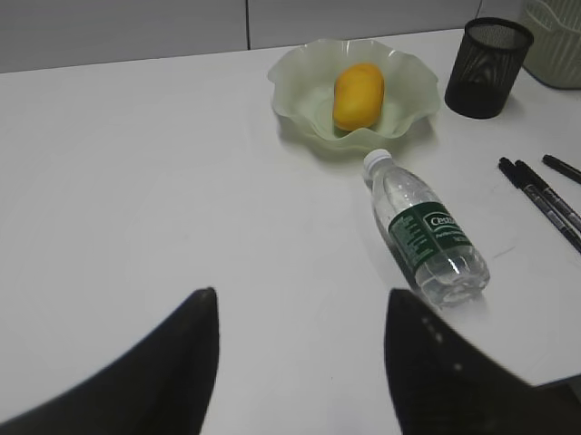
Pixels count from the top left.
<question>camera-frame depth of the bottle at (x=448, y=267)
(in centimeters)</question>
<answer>About 36 cm</answer>
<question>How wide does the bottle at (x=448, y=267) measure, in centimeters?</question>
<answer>About 5 cm</answer>
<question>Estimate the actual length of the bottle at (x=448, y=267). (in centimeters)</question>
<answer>About 17 cm</answer>
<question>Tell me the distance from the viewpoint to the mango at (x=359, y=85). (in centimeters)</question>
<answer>About 54 cm</answer>
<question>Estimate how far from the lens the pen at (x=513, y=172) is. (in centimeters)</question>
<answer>About 51 cm</answer>
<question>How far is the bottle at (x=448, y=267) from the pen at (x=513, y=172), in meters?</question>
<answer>About 0.21 m</answer>
